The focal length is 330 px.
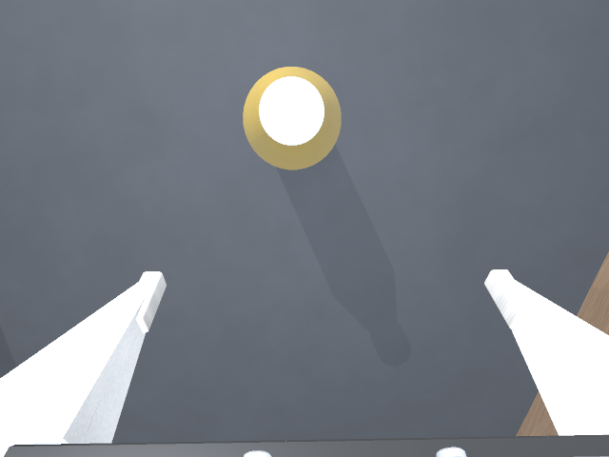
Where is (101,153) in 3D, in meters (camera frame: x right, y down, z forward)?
(-0.197, -0.073, 0.324)

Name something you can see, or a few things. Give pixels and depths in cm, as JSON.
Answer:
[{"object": "bottle", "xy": [292, 118], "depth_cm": 15.4}]

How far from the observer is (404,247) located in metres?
0.357

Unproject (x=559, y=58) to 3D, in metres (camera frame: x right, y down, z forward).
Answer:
(0.241, -0.161, 0.316)

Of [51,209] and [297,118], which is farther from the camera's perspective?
[51,209]

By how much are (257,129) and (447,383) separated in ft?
1.242

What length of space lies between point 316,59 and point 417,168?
144 millimetres

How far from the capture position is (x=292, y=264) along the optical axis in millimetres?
358

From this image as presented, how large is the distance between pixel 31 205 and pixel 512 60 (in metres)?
0.489

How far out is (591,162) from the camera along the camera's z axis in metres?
0.341

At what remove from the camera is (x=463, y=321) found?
15.00 inches

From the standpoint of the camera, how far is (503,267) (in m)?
0.366

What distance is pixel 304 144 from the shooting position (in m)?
0.180

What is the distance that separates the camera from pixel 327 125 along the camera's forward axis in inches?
7.36

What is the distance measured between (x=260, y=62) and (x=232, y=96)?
4.0 centimetres

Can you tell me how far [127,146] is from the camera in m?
0.323

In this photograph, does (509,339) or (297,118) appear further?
(509,339)

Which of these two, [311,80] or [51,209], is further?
[51,209]
